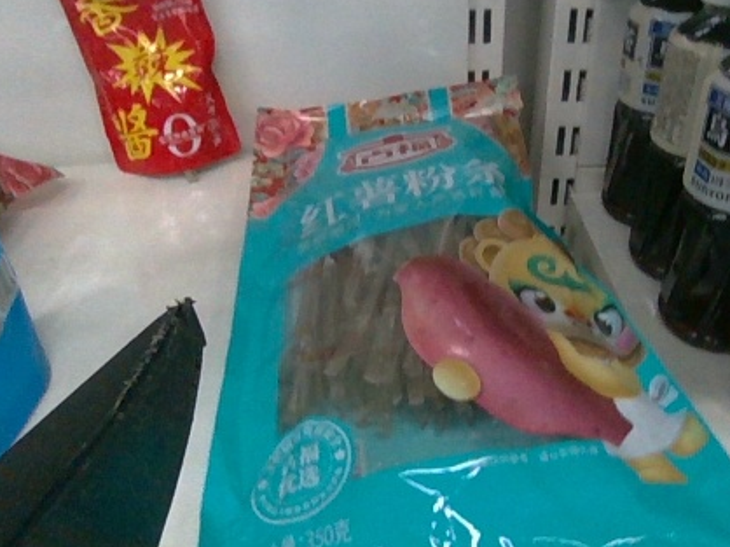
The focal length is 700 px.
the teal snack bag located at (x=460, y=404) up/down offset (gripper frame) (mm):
down by 146
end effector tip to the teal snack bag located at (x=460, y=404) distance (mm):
188
